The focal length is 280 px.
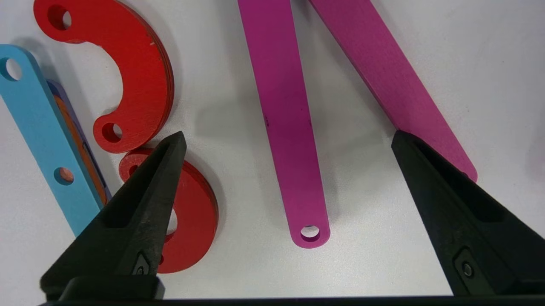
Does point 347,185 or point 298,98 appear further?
point 347,185

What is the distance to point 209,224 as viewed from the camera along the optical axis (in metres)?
0.141

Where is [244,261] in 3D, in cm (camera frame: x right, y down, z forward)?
(-1.4, 6.3, 15.7)

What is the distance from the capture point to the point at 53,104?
0.121m

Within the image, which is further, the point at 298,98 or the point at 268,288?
the point at 268,288

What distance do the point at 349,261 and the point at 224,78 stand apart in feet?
0.389

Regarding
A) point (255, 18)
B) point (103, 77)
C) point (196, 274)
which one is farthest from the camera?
point (196, 274)

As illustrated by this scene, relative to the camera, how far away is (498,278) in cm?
6.6

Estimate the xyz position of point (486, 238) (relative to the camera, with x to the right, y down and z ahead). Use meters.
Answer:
(0.055, 0.022, 0.069)

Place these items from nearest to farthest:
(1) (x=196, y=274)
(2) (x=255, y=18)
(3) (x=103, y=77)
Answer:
(2) (x=255, y=18), (3) (x=103, y=77), (1) (x=196, y=274)

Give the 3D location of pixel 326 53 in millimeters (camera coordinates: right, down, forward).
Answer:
(25, -43, 120)

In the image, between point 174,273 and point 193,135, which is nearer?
point 193,135

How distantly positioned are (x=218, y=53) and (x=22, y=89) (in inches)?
3.41

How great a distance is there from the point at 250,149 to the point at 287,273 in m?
0.077

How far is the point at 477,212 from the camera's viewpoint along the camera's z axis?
0.078 m

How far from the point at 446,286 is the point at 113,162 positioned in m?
0.196

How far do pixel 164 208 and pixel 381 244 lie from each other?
11.6 cm

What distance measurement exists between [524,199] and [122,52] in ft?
0.667

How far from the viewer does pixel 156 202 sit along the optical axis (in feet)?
0.287

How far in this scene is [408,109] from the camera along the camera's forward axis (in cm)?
11.9

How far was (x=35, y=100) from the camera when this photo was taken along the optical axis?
12.0cm

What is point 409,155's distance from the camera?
105 mm

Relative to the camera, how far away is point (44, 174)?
0.131 metres
